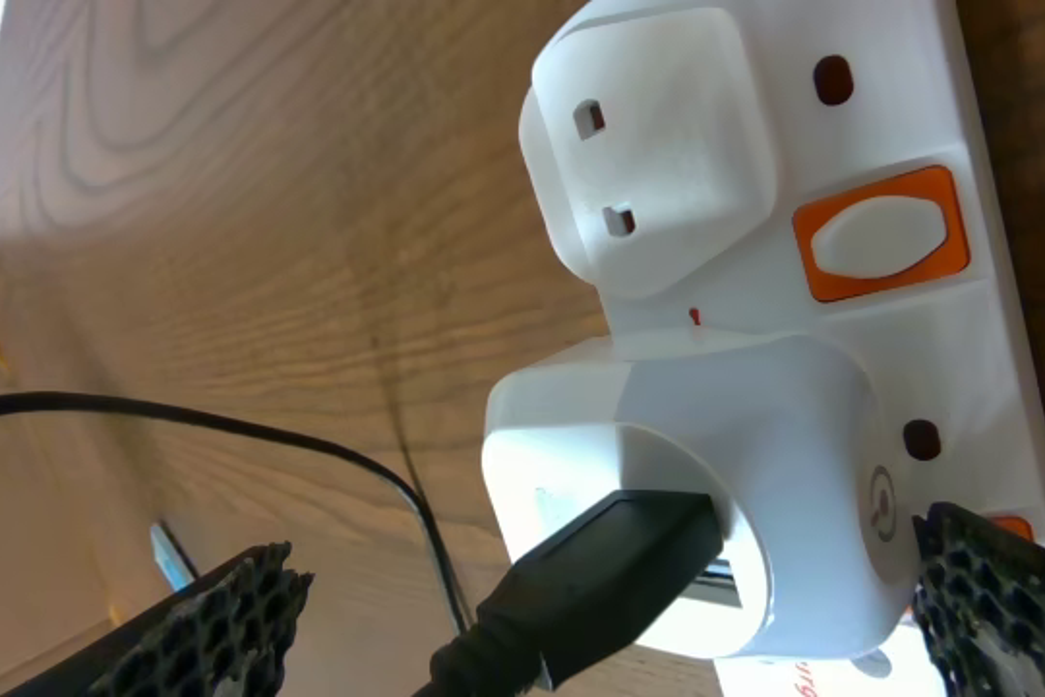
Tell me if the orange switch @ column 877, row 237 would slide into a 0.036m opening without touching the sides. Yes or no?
Yes
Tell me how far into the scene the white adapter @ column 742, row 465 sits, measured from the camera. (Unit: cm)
About 8cm from the camera.
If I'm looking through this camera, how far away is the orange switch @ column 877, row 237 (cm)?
Around 9cm.
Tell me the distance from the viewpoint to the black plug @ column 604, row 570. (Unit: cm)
Approximately 7cm.
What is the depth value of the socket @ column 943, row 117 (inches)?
Close to 3in.
